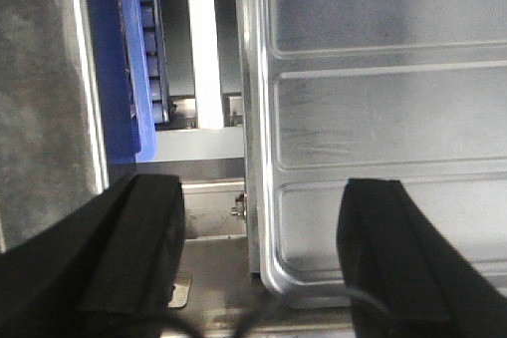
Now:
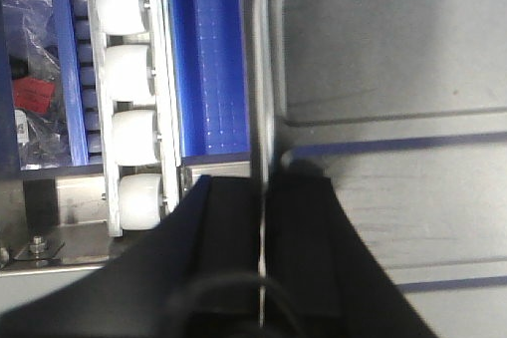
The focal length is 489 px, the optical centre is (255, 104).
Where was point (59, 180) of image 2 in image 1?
[183, 181]
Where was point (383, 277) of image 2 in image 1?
on the gripper
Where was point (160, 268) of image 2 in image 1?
on the gripper
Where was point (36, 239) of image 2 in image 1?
hidden
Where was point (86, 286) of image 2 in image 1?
on the gripper
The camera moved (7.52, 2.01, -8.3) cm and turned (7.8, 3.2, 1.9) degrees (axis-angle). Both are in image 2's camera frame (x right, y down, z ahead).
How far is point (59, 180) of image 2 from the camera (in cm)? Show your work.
Match in image 1: (183, 181)
Lens distortion: small
With the camera's turn undone = (183, 181) rotated by (-7.8, -3.2, -1.9) degrees = (156, 255)
Disparity in x = 156 − 59 = 97 px
Pixels from centre = 156 − 255 = -99 px
Depth = (focal length × move right − pixels from centre × move ahead) / disparity = (489 × 7.52 − (-99) × (-8.3)) / 97 = (3677.28 − 821.7) / 97 = 2855.58 / 97 = 29.4 cm
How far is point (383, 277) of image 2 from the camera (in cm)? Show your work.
Match in image 1: it moves with the camera, so can't triangulate
Depth ≈ 7.7 cm
